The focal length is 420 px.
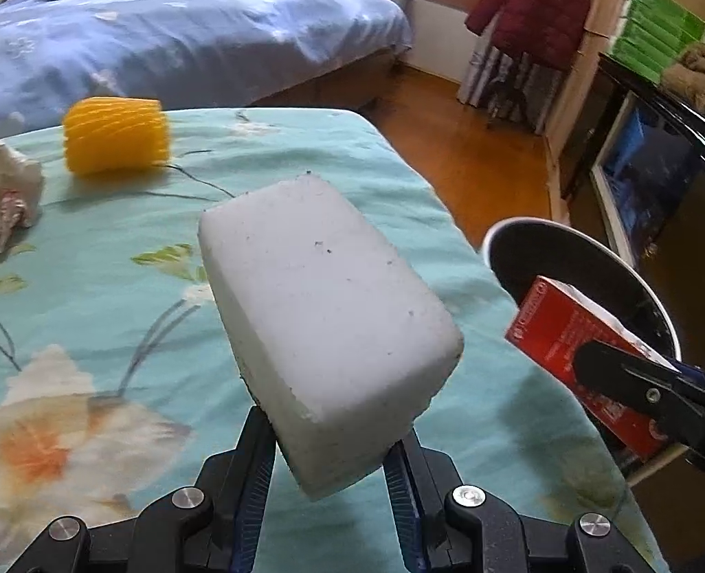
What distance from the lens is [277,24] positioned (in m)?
0.778

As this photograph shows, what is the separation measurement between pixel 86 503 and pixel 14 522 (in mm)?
33

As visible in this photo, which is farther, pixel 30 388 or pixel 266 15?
pixel 266 15

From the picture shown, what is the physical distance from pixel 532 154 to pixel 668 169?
1.368 m

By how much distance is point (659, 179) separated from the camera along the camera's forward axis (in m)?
0.662

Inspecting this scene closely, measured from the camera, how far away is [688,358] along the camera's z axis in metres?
0.398

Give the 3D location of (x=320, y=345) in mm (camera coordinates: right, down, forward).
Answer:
(-5, 9, 62)

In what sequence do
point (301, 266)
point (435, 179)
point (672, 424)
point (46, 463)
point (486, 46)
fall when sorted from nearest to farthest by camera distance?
point (301, 266) → point (672, 424) → point (46, 463) → point (435, 179) → point (486, 46)

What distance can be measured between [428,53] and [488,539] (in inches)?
106.61

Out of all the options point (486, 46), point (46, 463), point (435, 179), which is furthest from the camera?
point (486, 46)

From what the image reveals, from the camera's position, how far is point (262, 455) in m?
0.089

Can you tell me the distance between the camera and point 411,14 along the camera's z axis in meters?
2.166

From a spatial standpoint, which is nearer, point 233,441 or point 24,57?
point 233,441

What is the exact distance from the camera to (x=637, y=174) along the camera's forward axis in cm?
79.6

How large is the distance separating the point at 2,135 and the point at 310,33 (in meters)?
0.781

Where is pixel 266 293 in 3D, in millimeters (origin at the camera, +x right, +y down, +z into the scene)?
(-14, 1, 67)

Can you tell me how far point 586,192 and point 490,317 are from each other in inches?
42.14

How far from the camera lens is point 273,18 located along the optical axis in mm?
770

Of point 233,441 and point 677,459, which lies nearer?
point 233,441

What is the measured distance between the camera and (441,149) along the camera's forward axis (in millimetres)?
1619

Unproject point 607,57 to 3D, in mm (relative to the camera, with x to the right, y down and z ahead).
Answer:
(890, -800, 1122)

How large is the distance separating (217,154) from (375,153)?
0.413 feet

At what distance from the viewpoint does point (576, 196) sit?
115.6 centimetres
